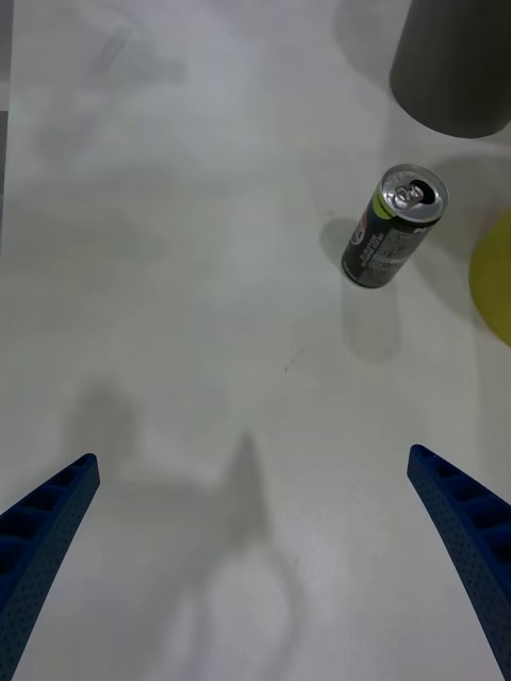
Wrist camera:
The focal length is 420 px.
Question: Sanity check: how long is the can really?
Answer: approx. 0.11m

Question: Tell me the distance from the camera to the can.
Answer: approx. 0.30m

Question: Measure the width of the can from the image.
Answer: approx. 0.05m

